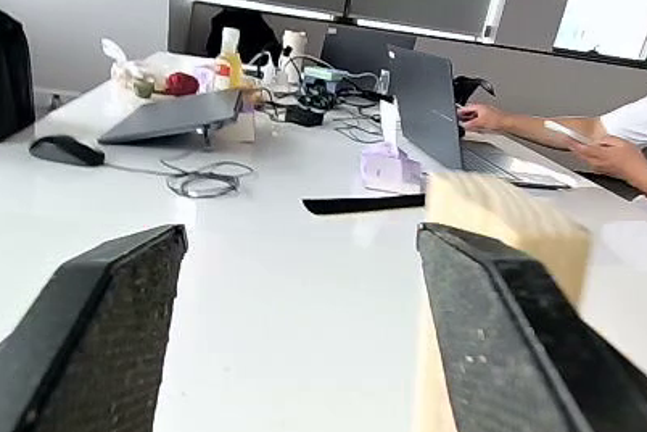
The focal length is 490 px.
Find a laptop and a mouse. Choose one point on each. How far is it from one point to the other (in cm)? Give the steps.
Laptop: pixel (205, 112), depth ≈ 91.3 cm
Mouse: pixel (63, 149), depth ≈ 71.9 cm
Gap in the image plane ≈ 19.7 cm
Depth gap = 91.3 − 71.9 = 19.4 cm
Total distance = √(gap in the image plane² + depth gap²) = √(19.7² + 19.4²) = 27.6 cm
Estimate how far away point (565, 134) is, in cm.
115.9
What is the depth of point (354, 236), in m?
0.635
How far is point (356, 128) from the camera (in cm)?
125.4
